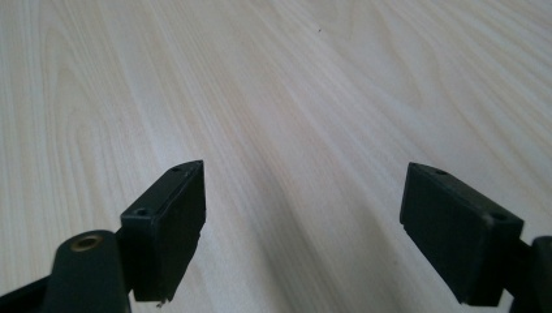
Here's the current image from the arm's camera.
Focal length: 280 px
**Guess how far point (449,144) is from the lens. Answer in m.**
0.13 meters

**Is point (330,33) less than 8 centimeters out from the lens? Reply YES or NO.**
NO

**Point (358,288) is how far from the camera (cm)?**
12 centimeters

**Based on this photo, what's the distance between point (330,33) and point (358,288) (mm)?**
137 millimeters

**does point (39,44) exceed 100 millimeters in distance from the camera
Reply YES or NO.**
YES

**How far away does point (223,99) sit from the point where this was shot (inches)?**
6 inches

